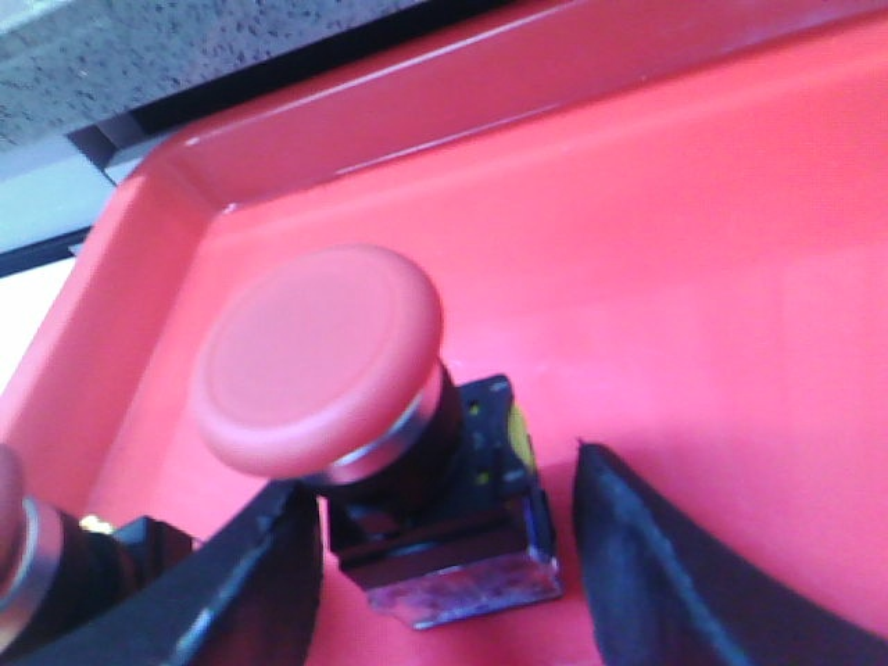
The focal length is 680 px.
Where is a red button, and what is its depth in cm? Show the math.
Position in the image: (315, 360)
Endpoints: (200, 426), (435, 292)
Apparent span = sqrt((435 - 200)^2 + (426 - 292)^2) = 271 px
Real span: about 3.6 cm
Depth = focal length * real span / apparent span = 680 * 3.6 / 271 = 9.0 cm
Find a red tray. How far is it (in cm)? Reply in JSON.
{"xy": [661, 253], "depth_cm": 18.2}
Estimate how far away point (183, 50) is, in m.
0.215
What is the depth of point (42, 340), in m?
0.216
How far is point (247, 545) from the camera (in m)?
0.084
